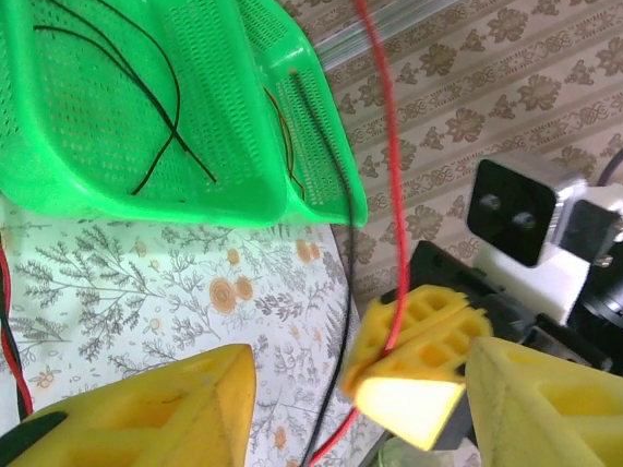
Tell me whether the green basket near (83, 134) is left or right of the end effector.
Left.
Along the approach axis, how far is the green basket near (83, 134) ahead of the jaws? (Unit: centimetres) Roughly is fine.
28 cm.
